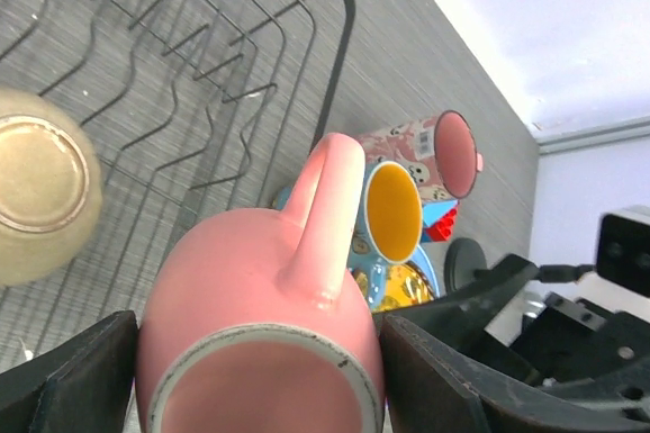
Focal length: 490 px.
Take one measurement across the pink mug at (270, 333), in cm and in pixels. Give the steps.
Physical size: about 6.1 cm
Opposite edges: (140, 345), (372, 325)
Apparent size = sqrt((372 - 140)^2 + (345 - 325)^2) = 233 px
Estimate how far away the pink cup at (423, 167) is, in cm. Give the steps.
Physical size: about 7.8 cm
Opposite edges: (411, 122), (433, 200)
Apparent size = sqrt((433 - 411)^2 + (200 - 122)^2) = 81 px
Distance = focal length * physical size / apparent size = 490 * 7.8 / 81 = 47.2 cm
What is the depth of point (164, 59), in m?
0.389
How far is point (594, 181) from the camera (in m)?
0.884
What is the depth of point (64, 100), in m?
0.335
